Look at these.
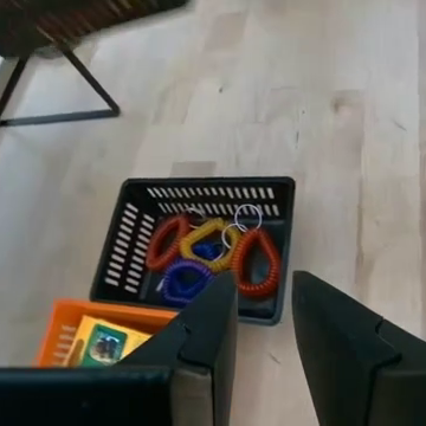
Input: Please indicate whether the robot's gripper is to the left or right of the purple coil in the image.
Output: Right
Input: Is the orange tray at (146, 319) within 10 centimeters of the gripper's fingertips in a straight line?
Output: No
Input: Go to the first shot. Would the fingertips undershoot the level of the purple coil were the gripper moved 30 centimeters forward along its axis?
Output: No
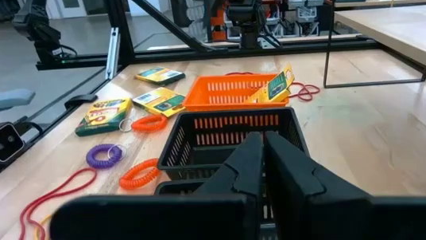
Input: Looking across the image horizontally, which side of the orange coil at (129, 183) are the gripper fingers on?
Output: Right
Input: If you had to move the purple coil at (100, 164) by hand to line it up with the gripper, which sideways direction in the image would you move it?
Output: Right
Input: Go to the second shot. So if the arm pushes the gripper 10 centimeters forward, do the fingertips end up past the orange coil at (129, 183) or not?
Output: No
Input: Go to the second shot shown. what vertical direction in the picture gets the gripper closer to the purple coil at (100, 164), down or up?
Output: Down
